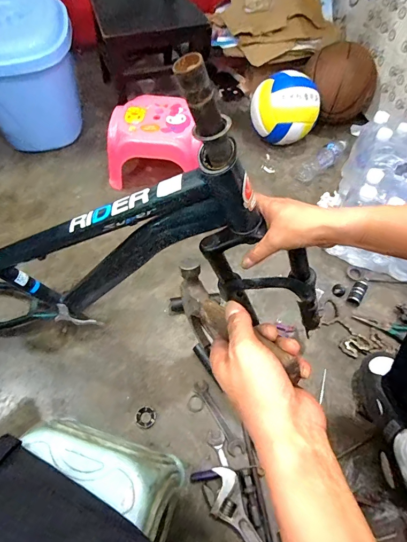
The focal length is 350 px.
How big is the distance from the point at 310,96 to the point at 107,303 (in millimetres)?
808

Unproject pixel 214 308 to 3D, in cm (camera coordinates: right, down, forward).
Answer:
(1.2, 4.0, 38.1)

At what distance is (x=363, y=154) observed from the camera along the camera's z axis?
0.967 meters

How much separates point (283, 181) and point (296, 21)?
555mm

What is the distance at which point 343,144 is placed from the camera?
3.648 feet

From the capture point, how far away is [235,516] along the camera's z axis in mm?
620

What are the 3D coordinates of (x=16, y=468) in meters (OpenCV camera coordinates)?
(-0.246, 0.260, 0.461)

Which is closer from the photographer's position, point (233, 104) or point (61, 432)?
point (61, 432)

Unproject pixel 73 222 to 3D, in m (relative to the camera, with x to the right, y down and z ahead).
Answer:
(-0.193, -0.072, 0.517)

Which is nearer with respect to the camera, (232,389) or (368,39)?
(232,389)

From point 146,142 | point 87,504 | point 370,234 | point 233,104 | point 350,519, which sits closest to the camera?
point 350,519

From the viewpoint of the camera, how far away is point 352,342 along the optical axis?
819mm

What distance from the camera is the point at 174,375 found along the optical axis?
76.7cm

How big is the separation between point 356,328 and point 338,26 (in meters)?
1.080

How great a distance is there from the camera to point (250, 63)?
3.928 ft

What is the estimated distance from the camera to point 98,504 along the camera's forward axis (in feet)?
1.487

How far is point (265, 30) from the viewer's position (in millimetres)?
1158

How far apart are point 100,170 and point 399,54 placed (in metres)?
0.948

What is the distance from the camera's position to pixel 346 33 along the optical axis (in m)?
1.221

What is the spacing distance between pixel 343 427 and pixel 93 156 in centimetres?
100.7

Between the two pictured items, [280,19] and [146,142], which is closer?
[146,142]

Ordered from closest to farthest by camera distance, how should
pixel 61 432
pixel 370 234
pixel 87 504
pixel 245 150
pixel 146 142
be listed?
pixel 370 234, pixel 87 504, pixel 61 432, pixel 146 142, pixel 245 150

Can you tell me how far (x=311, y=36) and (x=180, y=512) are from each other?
1.399 metres
